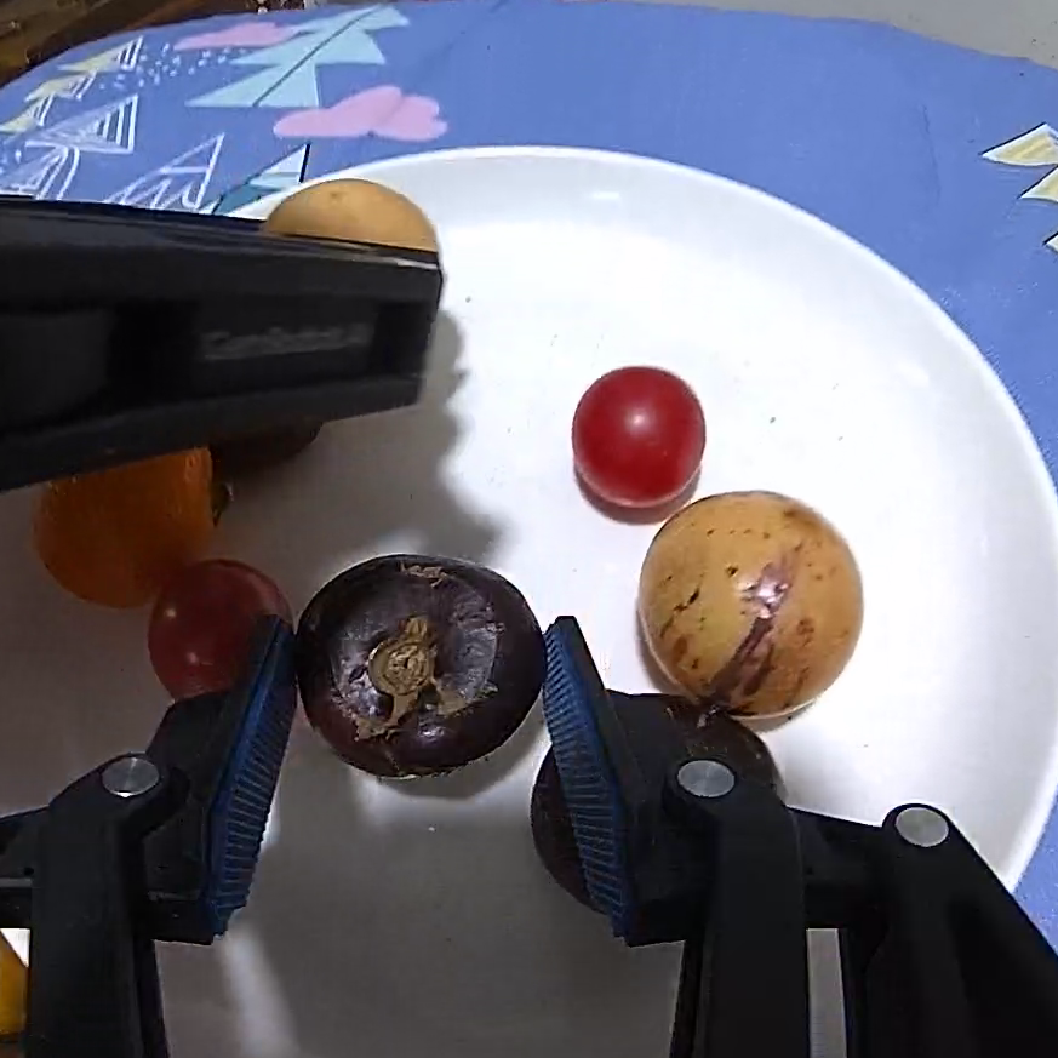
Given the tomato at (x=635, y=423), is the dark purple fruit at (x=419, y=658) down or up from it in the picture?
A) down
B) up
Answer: A
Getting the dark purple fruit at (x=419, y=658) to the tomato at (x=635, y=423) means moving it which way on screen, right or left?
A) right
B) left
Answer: A
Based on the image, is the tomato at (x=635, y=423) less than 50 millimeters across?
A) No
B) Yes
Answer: B
